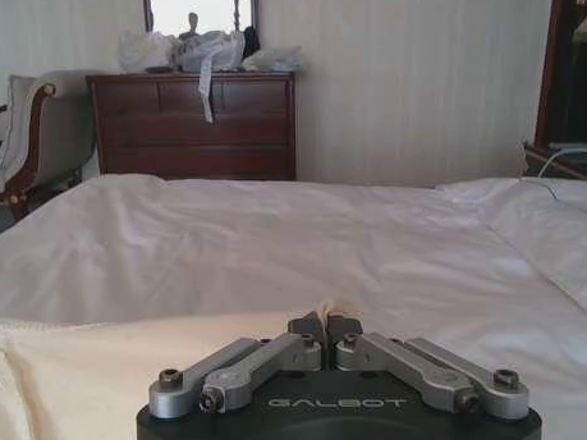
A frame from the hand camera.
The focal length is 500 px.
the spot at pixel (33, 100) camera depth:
8.4 feet
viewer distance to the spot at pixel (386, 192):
4.6 feet
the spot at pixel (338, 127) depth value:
10.9 feet
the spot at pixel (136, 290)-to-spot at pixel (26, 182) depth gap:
6.4 feet
